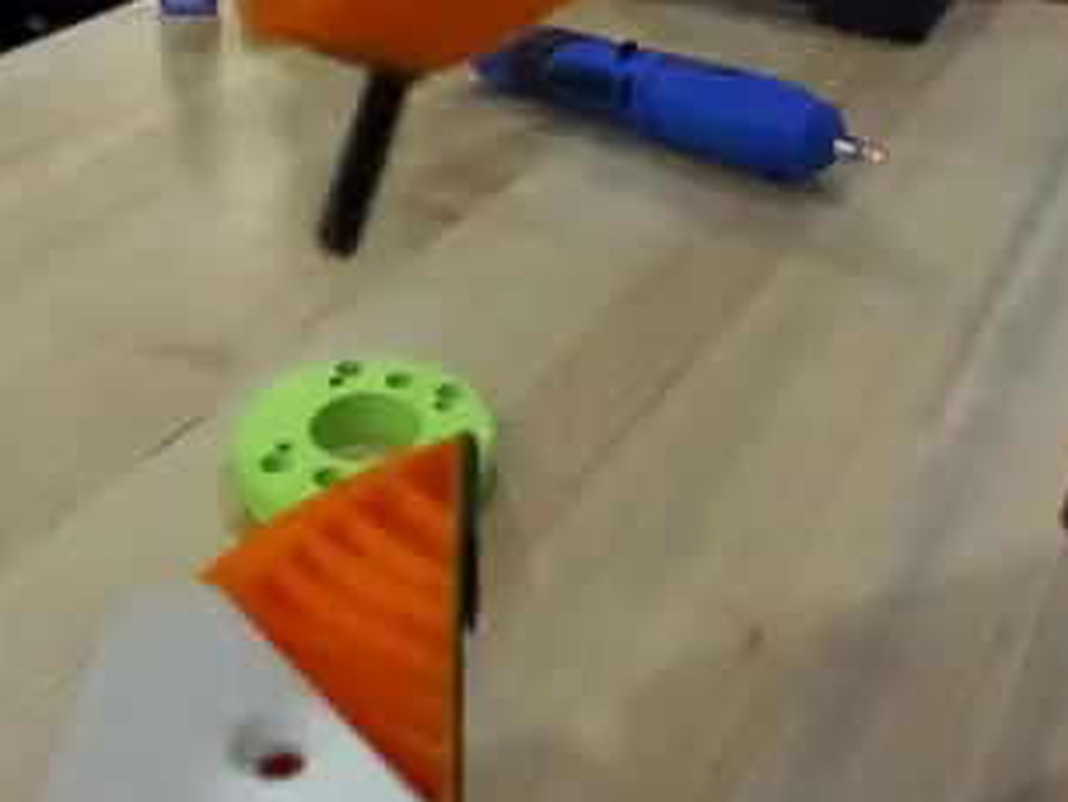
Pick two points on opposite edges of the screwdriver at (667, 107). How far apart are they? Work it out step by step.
Real size ≈ 4.4 cm
Edges: (657, 146), (682, 58)
Size in pixels = √((682 - 657)² + (146 - 58)²) = 91 px
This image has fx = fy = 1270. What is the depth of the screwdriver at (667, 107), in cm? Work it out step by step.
Depth = focal length × real size / size in pixels = 1270 × 4.4 / 91 = 61.4 cm
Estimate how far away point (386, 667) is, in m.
0.15
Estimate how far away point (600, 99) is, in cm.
65.1
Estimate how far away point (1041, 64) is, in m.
0.76
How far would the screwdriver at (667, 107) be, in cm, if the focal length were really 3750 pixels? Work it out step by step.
Depth = focal length × real size / size in pixels = 3750 × 4.4 / 91 = 181.3 cm
